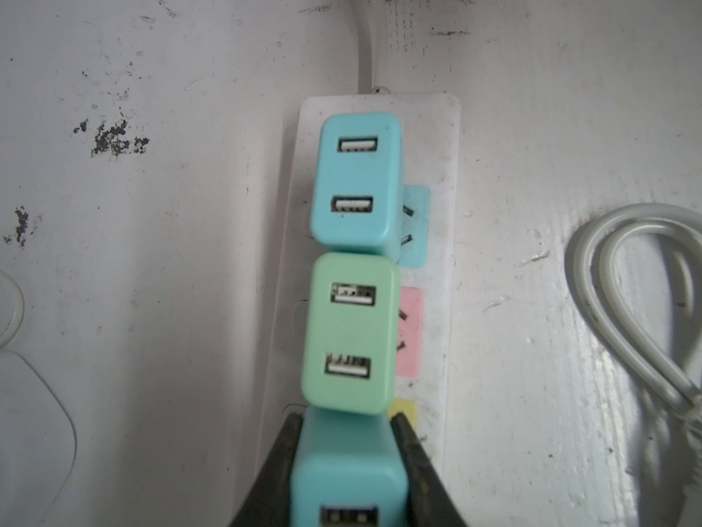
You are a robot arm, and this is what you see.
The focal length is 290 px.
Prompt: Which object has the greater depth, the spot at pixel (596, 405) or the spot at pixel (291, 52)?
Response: The spot at pixel (291, 52).

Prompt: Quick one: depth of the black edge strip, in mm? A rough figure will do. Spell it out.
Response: Not in frame.

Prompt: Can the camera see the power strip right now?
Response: Yep.

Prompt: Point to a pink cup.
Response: Pink cup not found.

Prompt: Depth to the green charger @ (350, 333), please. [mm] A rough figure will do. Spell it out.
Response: Eighty-two millimetres.

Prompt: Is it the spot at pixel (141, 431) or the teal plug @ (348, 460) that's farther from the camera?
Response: The spot at pixel (141, 431).

